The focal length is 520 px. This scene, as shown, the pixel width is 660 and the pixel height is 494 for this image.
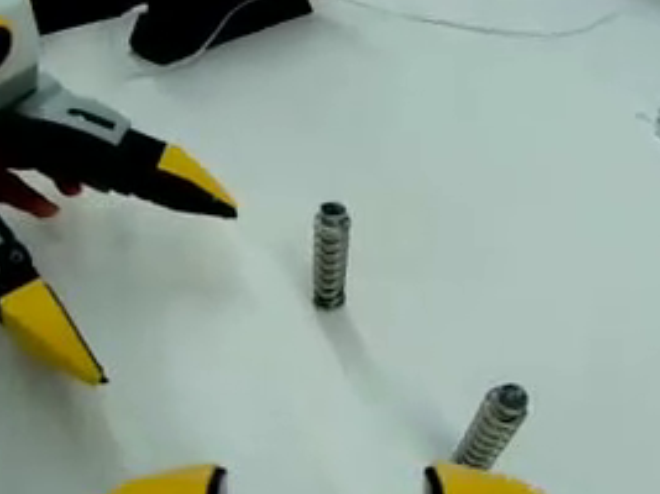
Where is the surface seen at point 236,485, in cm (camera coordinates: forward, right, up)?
(18.6, -3.6, -9.3)

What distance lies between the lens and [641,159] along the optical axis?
1.251 feet

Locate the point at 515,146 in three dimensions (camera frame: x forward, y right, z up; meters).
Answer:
(0.380, 0.144, 0.077)

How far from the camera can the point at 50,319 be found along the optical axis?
0.614ft

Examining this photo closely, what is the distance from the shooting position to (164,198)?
0.253 metres

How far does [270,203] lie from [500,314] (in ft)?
0.495

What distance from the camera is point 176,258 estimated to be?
0.278m

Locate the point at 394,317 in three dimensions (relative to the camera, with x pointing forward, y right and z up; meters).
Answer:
(0.253, 0.031, -0.035)

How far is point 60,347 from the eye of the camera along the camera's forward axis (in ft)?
0.607

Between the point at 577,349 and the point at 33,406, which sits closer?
the point at 33,406

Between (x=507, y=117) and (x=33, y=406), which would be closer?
(x=33, y=406)

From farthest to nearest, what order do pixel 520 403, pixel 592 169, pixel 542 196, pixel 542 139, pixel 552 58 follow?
pixel 552 58 > pixel 542 139 > pixel 592 169 > pixel 542 196 > pixel 520 403

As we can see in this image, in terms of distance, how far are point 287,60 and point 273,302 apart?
12.36 inches

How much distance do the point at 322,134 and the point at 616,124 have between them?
27.8 centimetres

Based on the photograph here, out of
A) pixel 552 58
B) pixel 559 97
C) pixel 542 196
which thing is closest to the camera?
pixel 542 196

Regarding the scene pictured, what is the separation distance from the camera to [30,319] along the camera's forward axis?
183mm

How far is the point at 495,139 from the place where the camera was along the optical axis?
38.6 centimetres

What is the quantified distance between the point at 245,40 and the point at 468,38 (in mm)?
258

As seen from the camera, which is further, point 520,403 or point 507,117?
point 507,117

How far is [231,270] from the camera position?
0.274m

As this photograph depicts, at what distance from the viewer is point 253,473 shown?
0.191 metres

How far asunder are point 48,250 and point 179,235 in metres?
0.082

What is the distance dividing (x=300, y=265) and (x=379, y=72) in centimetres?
26.9
